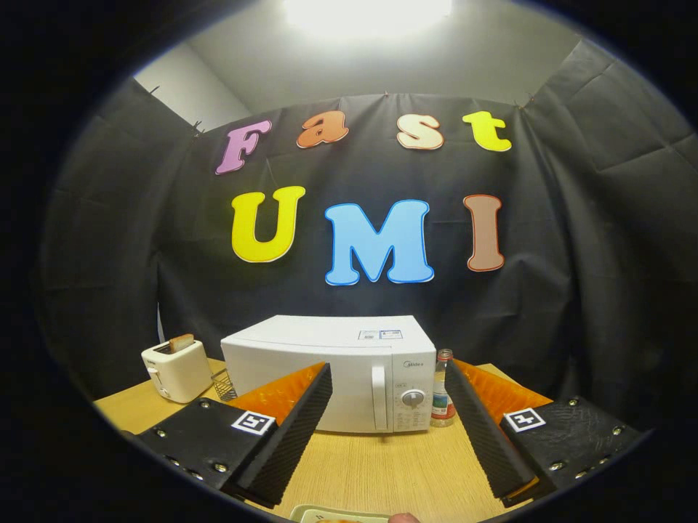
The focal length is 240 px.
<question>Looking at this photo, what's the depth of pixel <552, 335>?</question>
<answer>Estimated at 53.1 cm.</answer>
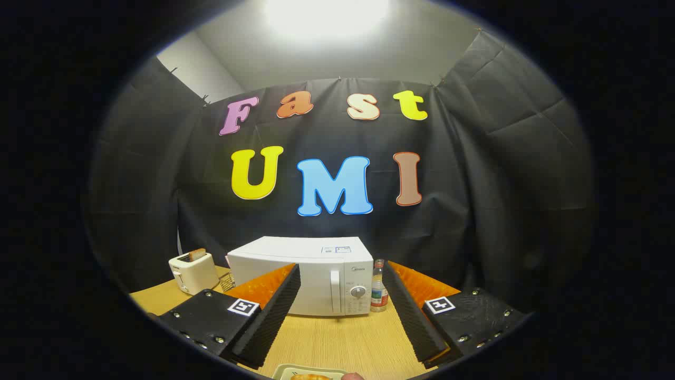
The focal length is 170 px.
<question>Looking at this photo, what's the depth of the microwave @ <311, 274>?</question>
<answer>Estimated at 37.0 cm.</answer>
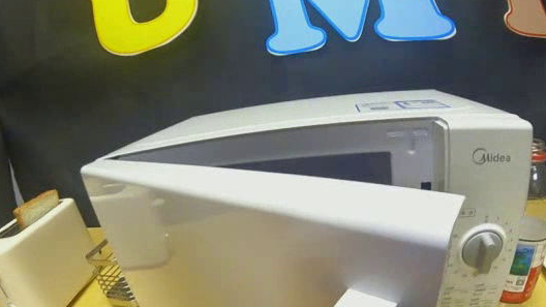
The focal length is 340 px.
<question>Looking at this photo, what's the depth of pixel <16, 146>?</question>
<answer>Estimated at 80.3 cm.</answer>
